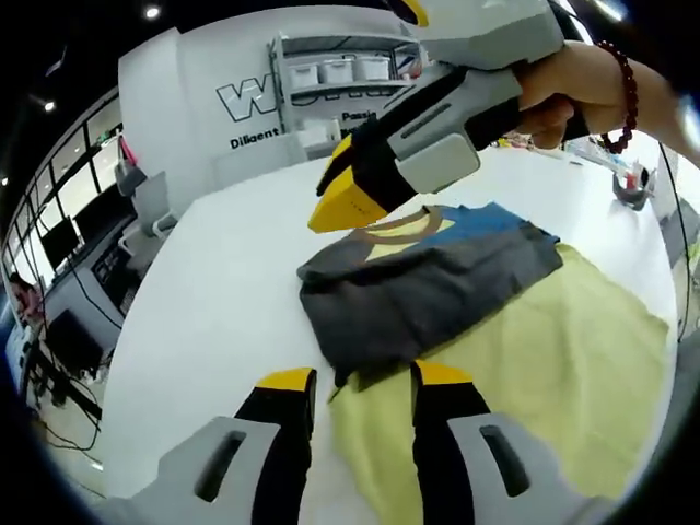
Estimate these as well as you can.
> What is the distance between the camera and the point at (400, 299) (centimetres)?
20
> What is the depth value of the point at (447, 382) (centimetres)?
8
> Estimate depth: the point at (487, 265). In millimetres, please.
223
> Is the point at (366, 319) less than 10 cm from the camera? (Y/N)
N
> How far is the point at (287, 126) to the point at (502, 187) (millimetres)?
2316
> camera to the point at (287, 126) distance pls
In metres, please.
2.06
